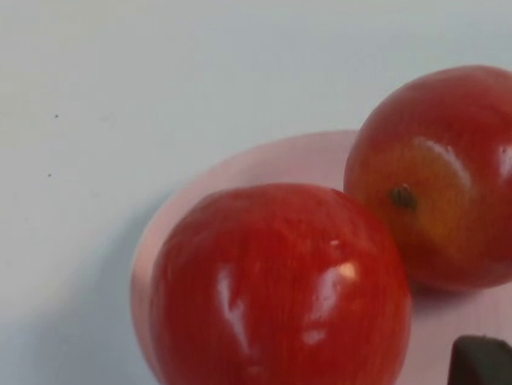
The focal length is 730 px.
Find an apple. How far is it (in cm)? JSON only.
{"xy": [282, 302], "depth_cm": 19.1}
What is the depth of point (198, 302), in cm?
19.8
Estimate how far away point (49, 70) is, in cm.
42.6
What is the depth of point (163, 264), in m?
0.214
